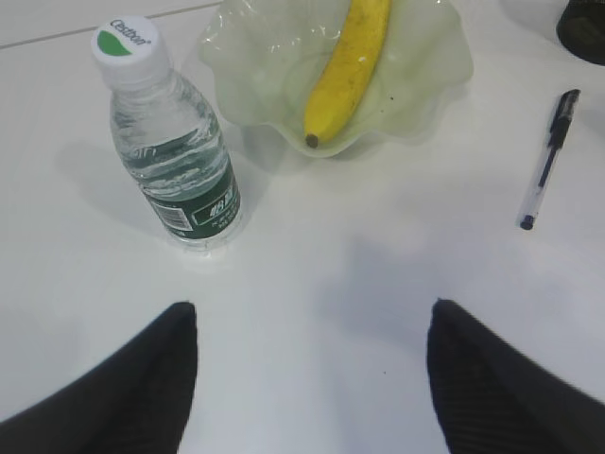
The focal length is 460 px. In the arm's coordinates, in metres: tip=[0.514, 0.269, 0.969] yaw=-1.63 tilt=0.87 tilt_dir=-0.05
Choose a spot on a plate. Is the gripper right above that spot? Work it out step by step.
Plate: at (425, 67)
Going straight down, the gripper lands at: (308, 414)
Error right in the image ≈ 0.100 m
Error up in the image ≈ 0.274 m
Image right, in the arm's axes = (cos(yaw), sin(yaw)) = (cos(-1.63), sin(-1.63)) = (-0.059, -0.998)
Image up, in the arm's axes = (-sin(yaw), cos(yaw)) = (0.998, -0.059)
Move = error right × image right + error up × image up = 0.100 × (-0.059, -0.998) + 0.274 × (0.998, -0.059) = (0.268, -0.116) m
Target = tip + move = (0.514, 0.269) + (0.268, -0.116) = (0.782, 0.153) m
Length of the move = √(0.268² + (-0.116)²) = 0.292 m
Lined up (within 0.02 m)? 0.292 ≥ 0.02, so no
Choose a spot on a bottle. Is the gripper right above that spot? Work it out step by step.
Bottle: at (175, 151)
Going straight down, the gripper lands at: (308, 414)
Error right in the image ≈ -0.072 m
Error up in the image ≈ 0.117 m
Image right, in the arm's axes = (cos(yaw), sin(yaw)) = (cos(-1.63), sin(-1.63)) = (-0.059, -0.998)
Image up, in the arm's axes = (-sin(yaw), cos(yaw)) = (0.998, -0.059)
Move = error right × image right + error up × image up = -0.072 × (-0.059, -0.998) + 0.117 × (0.998, -0.059) = (0.121, 0.065) m
Target = tip + move = (0.514, 0.269) + (0.121, 0.065) = (0.635, 0.334) m
Length of the move = √(0.121² + 0.065²) = 0.137 m
Lined up (within 0.02 m)? 0.137 ≥ 0.02, so no
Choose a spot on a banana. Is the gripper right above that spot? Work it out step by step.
Banana: at (345, 71)
Going straight down, the gripper lands at: (308, 414)
Error right in the image ≈ 0.030 m
Error up in the image ≈ 0.259 m
Image right, in the arm's axes = (cos(yaw), sin(yaw)) = (cos(-1.63), sin(-1.63)) = (-0.059, -0.998)
Image up, in the arm's axes = (-sin(yaw), cos(yaw)) = (0.998, -0.059)
Move = error right × image right + error up × image up = 0.030 × (-0.059, -0.998) + 0.259 × (0.998, -0.059) = (0.257, -0.045) m
Target = tip + move = (0.514, 0.269) + (0.257, -0.045) = (0.771, 0.224) m
Length of the move = √(0.257² + (-0.045)²) = 0.261 m
Lined up (within 0.02 m)? 0.261 ≥ 0.02, so no
